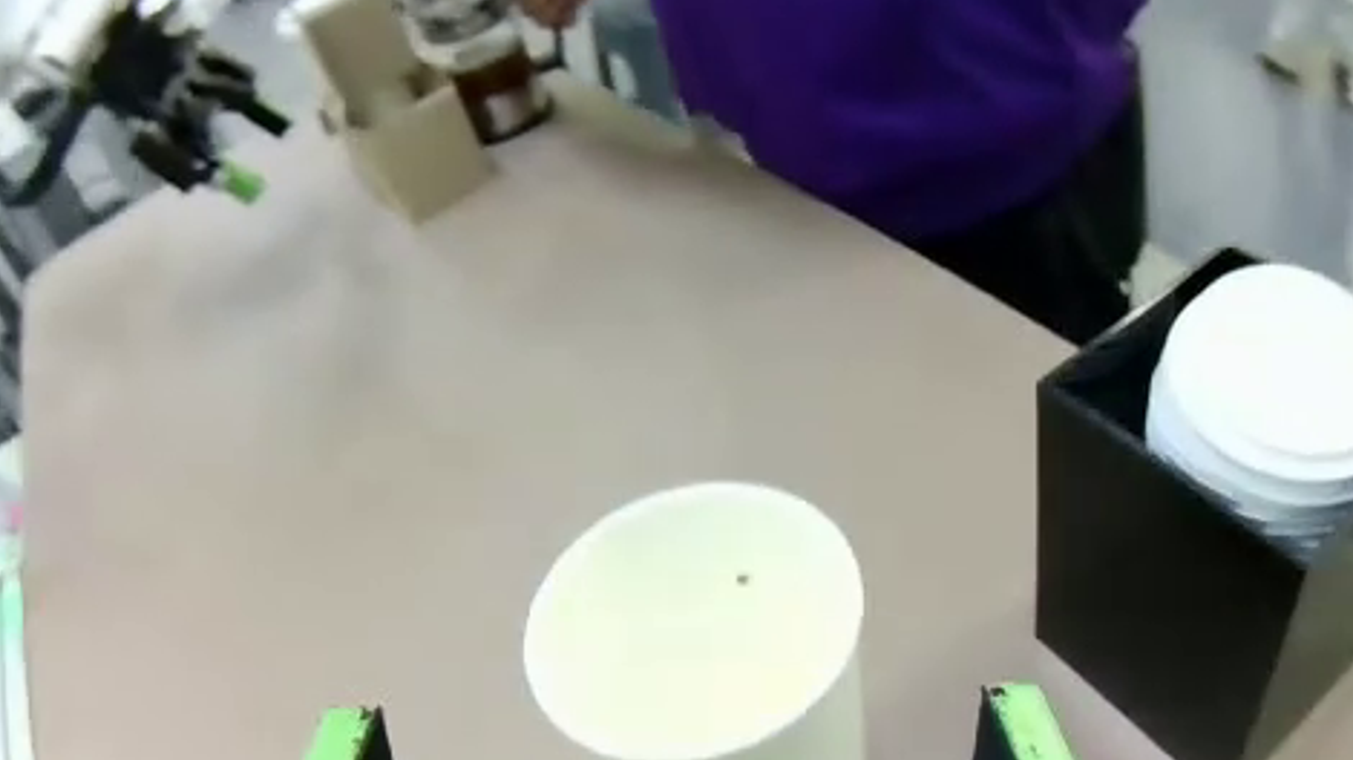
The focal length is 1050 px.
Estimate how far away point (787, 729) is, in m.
0.237
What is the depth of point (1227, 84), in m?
2.243
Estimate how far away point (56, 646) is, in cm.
58.7
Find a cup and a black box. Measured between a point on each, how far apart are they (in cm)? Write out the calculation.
Cup: at (695, 626), depth ≈ 31.7 cm
Black box: at (1213, 634), depth ≈ 29.2 cm
Difference across the image ≈ 16.4 cm
Depth difference = 31.7 − 29.2 = 2.5 cm
Straight-line distance = √(difference across the image² + depth difference²) = √(16.4² + 2.5²) = 16.6 cm
